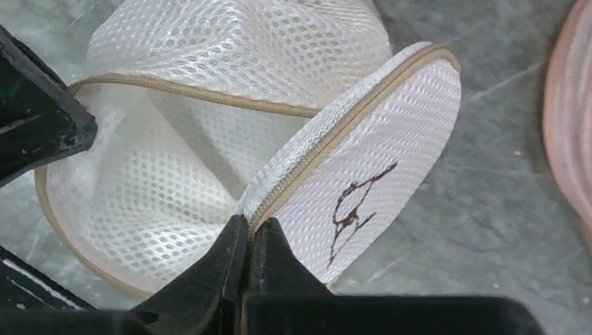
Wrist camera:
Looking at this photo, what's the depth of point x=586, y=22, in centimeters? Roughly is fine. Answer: 29 cm
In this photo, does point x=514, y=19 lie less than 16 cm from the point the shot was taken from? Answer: No
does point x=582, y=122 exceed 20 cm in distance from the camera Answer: Yes
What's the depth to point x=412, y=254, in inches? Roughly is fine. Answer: 13 in
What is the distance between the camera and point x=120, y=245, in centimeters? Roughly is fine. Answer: 21 cm
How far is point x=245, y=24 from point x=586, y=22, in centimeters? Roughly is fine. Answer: 22 cm
